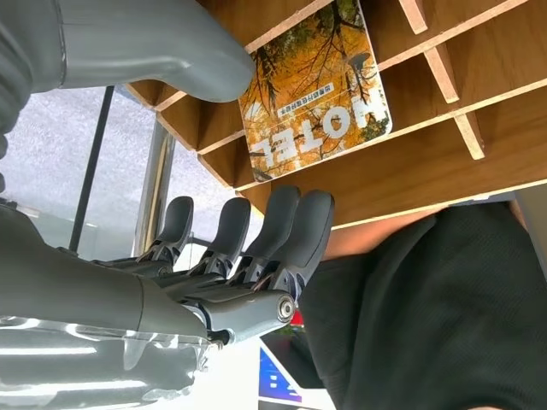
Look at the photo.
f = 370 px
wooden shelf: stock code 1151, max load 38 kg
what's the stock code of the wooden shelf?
the wooden shelf's stock code is 1151.
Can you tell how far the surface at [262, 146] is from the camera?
Roughly 14 cm
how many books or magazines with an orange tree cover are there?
just one
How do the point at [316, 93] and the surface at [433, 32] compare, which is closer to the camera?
The surface at [433, 32]
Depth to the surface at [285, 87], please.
Roughly 13 cm
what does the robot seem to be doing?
handling a magazine or book by the wooden shelves
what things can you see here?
a robot hand, a magazine or book with an autumn tree cover, wooden shelves, dark fabric, a window
